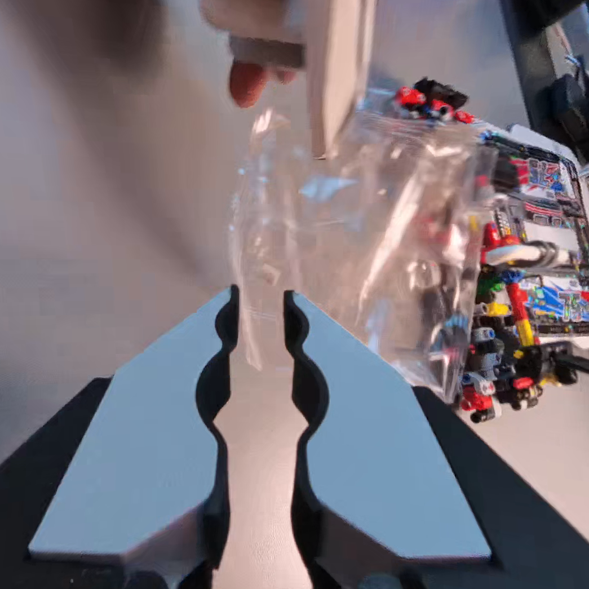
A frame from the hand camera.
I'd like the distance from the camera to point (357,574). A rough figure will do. Approx. 67 millimeters.
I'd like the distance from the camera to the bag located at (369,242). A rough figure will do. Approx. 169 millimeters.
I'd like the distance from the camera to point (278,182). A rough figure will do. Approx. 178 millimeters.
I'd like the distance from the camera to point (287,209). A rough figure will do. Approx. 175 millimeters.
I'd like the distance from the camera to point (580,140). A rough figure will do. Approx. 584 millimeters.
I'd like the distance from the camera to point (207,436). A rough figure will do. Approx. 79 millimeters.
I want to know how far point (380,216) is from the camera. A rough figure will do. Approx. 169 millimeters.
